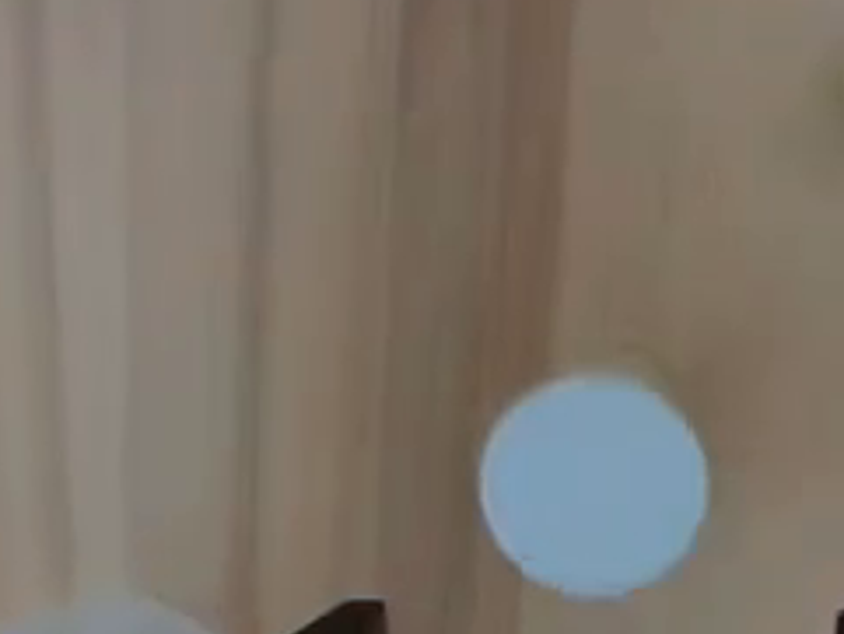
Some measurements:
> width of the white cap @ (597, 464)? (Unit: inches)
1.0 in
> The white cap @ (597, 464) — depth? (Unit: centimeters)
13.1 cm
